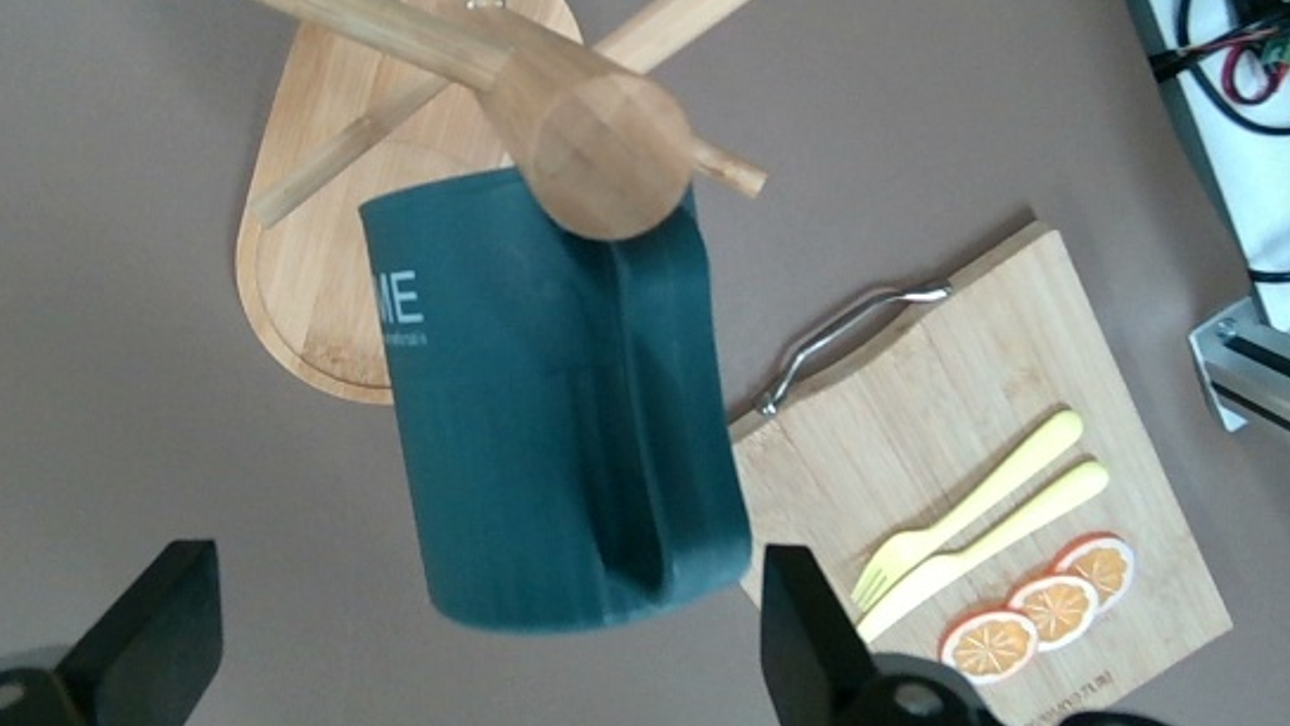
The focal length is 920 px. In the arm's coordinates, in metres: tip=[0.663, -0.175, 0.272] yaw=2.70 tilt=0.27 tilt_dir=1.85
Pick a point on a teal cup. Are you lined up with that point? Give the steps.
Teal cup: pixel (553, 368)
Spot straight below the gripper: (474, 516)
Offset right in the picture ≈ 0.017 m
Offset up in the picture ≈ 0.032 m
Picture right, in the arm's axes = (cos(yaw), sin(yaw)) = (cos(2.70), sin(2.70)) = (-0.904, 0.427)
Picture up, in the arm's axes = (-sin(yaw), cos(yaw)) = (-0.427, -0.904)
Move = offset right · picture right + offset up · picture up = 0.017 · (-0.904, 0.427) + 0.032 · (-0.427, -0.904) = (-0.029, -0.022) m
New position = tip + move = (0.663, -0.175) + (-0.029, -0.022) = (0.634, -0.197) m
Distance to move = √((-0.029)² + (-0.022)²) = 0.036 m
Lined up (within 0.02 m)? 0.036 ≥ 0.02, so no
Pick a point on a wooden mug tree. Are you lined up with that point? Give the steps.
Wooden mug tree: pixel (394, 8)
Spot straight below the gripper: (474, 516)
Offset right in the picture ≈ -0.009 m
Offset up in the picture ≈ 0.102 m
Picture right, in the arm's axes = (cos(yaw), sin(yaw)) = (cos(2.70), sin(2.70)) = (-0.904, 0.427)
Picture up, in the arm's axes = (-sin(yaw), cos(yaw)) = (-0.427, -0.904)
Move = offset right · picture right + offset up · picture up = -0.009 · (-0.904, 0.427) + 0.102 · (-0.427, -0.904) = (-0.035, -0.096) m
New position = tip + move = (0.663, -0.175) + (-0.035, -0.096) = (0.628, -0.271) m
Distance to move = √((-0.035)² + (-0.096)²) = 0.102 m
Lined up (within 0.02 m)? 0.102 ≥ 0.02, so no
